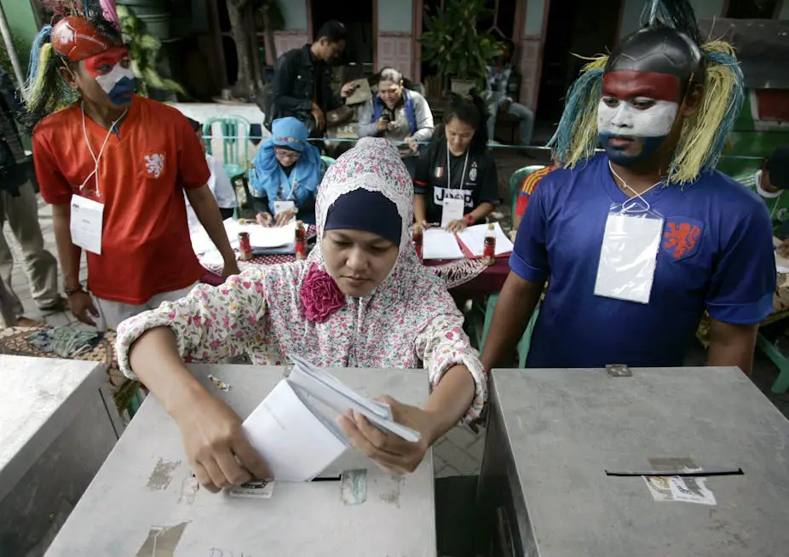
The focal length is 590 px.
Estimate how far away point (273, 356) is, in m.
1.112
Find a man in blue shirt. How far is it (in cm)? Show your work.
Location: (625, 192)
Edge pixels: (610, 363), (682, 33)
Size in pixels = √((682 − 610)² + (363 − 33)²) = 338 px
Physical size ≈ 62.5 cm
Distance = focal length × physical size / size in pixels = 590 × 62.5 / 338 = 109.1 cm
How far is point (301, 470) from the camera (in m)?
0.675
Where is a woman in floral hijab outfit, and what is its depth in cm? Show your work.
Location: (319, 324)
Edge pixels: (161, 399), (432, 273)
Size in pixels = √((432 − 161)² + (399 − 273)²) = 299 px
Physical size ≈ 49.9 cm
Distance = focal length × physical size / size in pixels = 590 × 49.9 / 299 = 98.5 cm
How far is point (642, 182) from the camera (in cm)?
112.2
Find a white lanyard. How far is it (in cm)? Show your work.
Location: (100, 152)
Edge pixels: (84, 103), (96, 196)
Size in pixels = √((96 − 84)² + (196 − 103)²) = 94 px
Physical size ≈ 23.5 cm
Distance = focal length × physical size / size in pixels = 590 × 23.5 / 94 = 147.5 cm
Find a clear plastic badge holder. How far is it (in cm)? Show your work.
Location: (629, 251)
Edge pixels: (620, 299), (639, 196)
Size in pixels = √((639 − 620)² + (299 − 196)²) = 105 px
Physical size ≈ 19.4 cm
Distance = focal length × physical size / size in pixels = 590 × 19.4 / 105 = 109.0 cm
